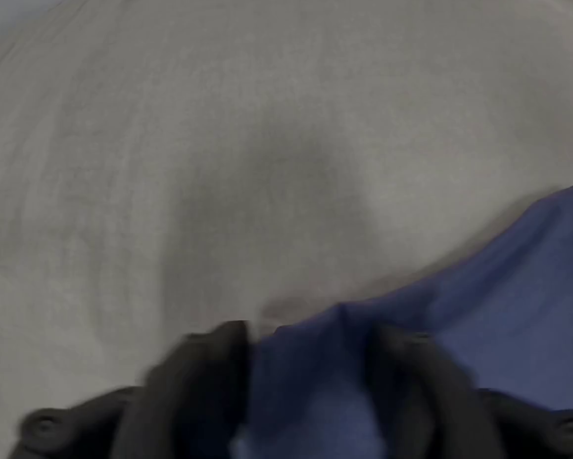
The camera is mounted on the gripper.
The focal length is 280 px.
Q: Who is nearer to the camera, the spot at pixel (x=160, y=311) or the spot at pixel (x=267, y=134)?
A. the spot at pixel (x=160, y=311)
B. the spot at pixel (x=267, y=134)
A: A. the spot at pixel (x=160, y=311)
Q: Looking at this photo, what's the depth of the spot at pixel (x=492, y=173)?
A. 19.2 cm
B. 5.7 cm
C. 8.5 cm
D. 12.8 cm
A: D. 12.8 cm
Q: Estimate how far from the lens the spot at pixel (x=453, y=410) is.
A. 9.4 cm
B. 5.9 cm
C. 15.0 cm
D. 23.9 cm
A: B. 5.9 cm
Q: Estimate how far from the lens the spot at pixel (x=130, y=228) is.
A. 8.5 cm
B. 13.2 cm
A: B. 13.2 cm
